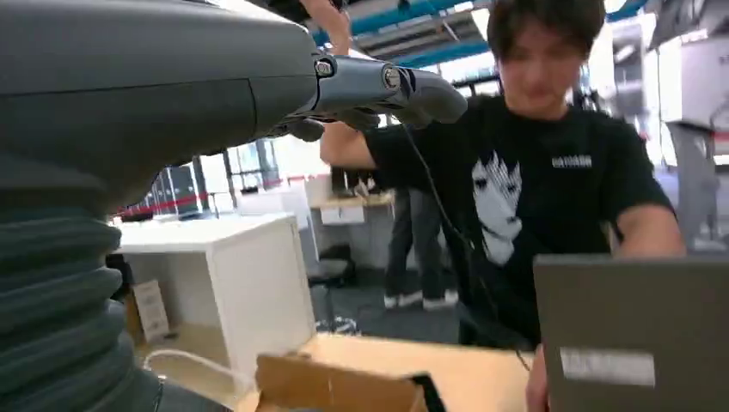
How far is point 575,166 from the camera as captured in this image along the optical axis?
2.116 feet

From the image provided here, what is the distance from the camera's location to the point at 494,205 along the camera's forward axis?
70.4cm

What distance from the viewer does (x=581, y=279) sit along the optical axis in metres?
0.309

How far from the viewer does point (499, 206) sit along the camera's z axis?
70.0 centimetres

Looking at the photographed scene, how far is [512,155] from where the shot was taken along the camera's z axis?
67.9 centimetres

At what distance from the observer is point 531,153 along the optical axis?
66.6cm

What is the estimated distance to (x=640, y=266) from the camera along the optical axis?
0.947 feet
